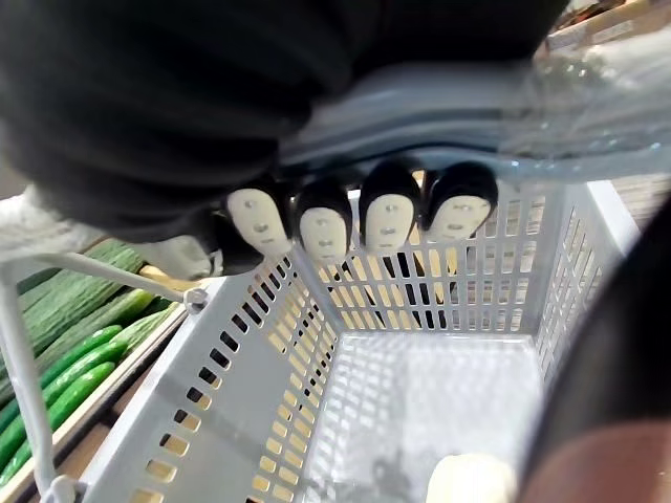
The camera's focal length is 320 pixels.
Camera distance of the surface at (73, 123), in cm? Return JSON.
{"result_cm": 4.9}
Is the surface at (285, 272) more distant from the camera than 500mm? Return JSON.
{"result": false}
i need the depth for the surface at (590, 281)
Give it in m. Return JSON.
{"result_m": 0.149}
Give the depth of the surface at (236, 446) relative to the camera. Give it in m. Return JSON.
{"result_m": 0.225}
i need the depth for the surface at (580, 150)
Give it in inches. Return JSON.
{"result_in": 2.7}
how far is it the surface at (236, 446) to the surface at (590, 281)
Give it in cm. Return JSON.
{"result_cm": 23.8}
